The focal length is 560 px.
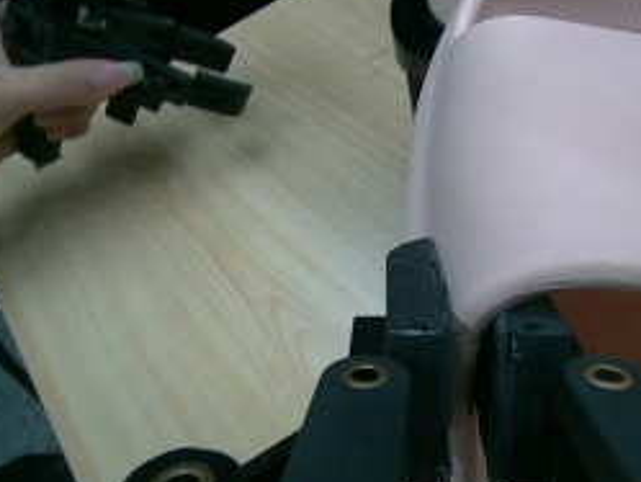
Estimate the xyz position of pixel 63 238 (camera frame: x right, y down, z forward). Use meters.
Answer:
(-0.170, -0.002, 0.405)

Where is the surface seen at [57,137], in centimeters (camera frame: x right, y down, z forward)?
(-16.7, -6.7, 39.1)

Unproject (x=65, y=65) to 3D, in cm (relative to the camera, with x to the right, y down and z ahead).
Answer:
(-13.9, -9.7, 33.5)

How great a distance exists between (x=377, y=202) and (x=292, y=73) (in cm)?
16.5

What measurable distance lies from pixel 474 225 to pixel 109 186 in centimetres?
37.6

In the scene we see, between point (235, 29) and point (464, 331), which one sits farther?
point (235, 29)

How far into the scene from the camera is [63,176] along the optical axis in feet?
1.475

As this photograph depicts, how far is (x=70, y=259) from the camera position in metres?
0.391

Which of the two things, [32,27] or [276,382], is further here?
[32,27]

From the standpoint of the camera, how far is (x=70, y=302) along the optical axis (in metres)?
0.365

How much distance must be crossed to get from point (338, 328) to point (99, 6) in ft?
0.775

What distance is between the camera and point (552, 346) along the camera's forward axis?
0.236 ft

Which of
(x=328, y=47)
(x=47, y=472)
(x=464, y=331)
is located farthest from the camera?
(x=328, y=47)

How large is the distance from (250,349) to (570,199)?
0.240m

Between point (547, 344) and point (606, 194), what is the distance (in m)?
0.033

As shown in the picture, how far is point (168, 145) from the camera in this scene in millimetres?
440

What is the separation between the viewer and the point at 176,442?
0.286 meters

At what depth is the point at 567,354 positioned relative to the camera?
7.2 centimetres

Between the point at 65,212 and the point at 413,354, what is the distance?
15.54 inches

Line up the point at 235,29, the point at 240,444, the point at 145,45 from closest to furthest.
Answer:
the point at 240,444
the point at 145,45
the point at 235,29

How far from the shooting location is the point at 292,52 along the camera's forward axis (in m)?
0.475

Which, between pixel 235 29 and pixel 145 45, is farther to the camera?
pixel 235 29

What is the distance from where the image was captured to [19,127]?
0.379 metres
